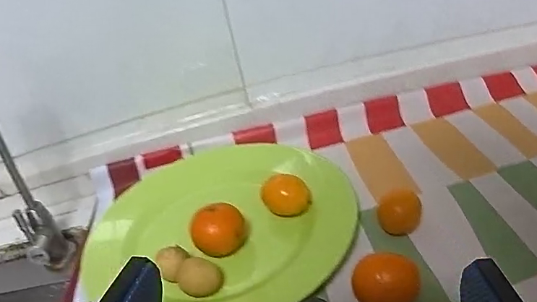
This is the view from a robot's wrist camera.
Could you tell me the width of the small orange fruit seen at (217, 226), in cm?

4.0

Where along the depth axis is the small orange fruit seen at (217, 226), counting from the camera, in cm?

30.0

